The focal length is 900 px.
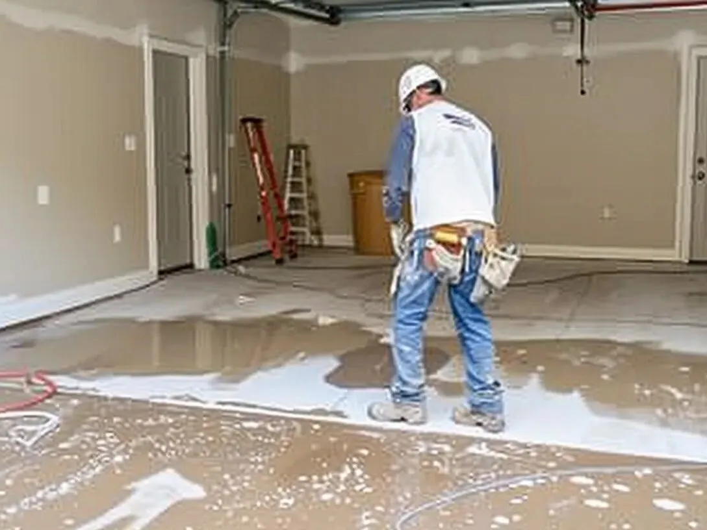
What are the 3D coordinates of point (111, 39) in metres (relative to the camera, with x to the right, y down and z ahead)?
(-1.79, -1.67, 6.74)

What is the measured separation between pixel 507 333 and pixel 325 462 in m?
2.44

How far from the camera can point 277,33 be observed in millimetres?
9508

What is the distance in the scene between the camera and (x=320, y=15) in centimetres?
878

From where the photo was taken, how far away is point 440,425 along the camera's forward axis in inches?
145

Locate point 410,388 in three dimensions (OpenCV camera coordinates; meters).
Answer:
(0.23, 0.51, 3.68)

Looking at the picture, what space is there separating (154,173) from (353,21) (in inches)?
115

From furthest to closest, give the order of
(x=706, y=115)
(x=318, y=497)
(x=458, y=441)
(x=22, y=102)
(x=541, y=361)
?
(x=706, y=115) > (x=22, y=102) > (x=541, y=361) > (x=458, y=441) > (x=318, y=497)

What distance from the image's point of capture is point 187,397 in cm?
411

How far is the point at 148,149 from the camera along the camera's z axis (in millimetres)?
7310

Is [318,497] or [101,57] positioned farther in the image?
[101,57]

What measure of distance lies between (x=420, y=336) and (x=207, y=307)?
3.04 meters

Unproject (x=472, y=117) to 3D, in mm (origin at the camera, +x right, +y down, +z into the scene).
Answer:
(476, -591, 3580)

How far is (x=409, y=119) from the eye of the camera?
349 centimetres

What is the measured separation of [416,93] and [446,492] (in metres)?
1.54

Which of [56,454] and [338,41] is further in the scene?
[338,41]

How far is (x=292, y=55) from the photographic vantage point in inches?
387

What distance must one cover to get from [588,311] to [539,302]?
436mm

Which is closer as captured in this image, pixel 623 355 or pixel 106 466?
pixel 106 466

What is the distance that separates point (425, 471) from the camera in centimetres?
317

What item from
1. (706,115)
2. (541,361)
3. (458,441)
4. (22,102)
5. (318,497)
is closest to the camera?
(318,497)

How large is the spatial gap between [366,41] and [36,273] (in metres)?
4.80

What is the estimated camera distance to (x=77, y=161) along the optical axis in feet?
21.1
